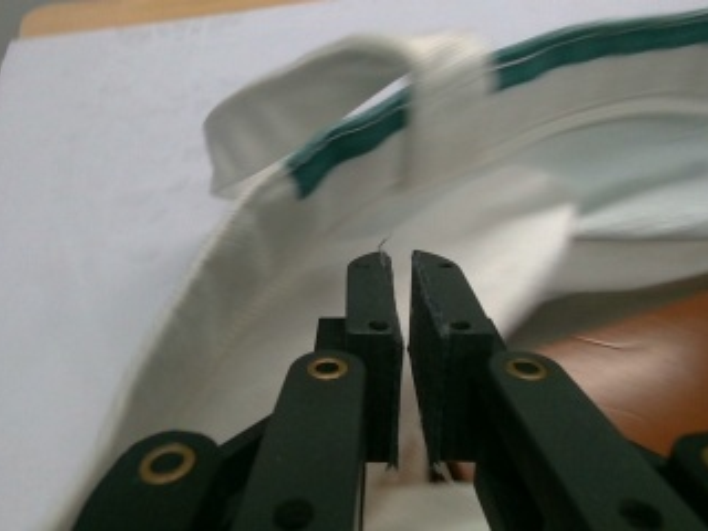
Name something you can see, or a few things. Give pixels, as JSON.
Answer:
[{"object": "box", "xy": [700, 355]}]

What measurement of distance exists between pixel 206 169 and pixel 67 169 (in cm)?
7.4

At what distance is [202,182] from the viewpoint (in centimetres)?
25.0

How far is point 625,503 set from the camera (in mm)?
48

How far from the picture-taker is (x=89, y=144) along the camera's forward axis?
10.48 inches

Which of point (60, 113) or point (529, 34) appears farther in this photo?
point (529, 34)

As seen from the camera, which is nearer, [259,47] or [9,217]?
[9,217]

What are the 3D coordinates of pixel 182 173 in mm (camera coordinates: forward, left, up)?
(254, 91, 49)

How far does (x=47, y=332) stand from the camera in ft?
0.645

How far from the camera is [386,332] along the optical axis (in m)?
0.080

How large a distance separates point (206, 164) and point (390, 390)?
212mm

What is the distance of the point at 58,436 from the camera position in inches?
6.78

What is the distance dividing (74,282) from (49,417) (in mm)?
62

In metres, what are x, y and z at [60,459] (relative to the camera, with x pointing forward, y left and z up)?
(0.168, 0.104, -0.069)

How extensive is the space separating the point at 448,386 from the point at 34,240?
0.225 meters

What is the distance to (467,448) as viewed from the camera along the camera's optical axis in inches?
3.13

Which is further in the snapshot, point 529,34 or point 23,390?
point 529,34

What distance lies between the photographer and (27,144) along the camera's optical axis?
265 mm
